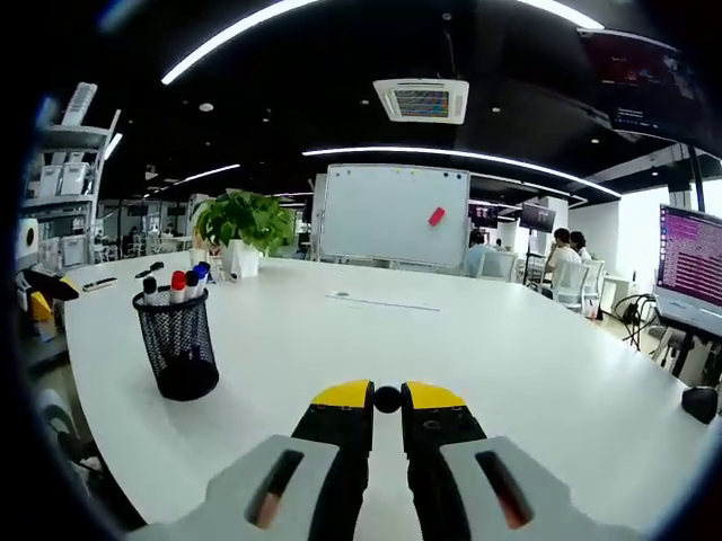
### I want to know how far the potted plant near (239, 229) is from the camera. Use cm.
62.3 cm

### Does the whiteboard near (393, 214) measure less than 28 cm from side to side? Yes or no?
No

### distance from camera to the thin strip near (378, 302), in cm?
57.4 cm

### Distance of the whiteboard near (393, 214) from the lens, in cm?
138.2 cm

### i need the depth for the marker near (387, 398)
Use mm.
104 mm

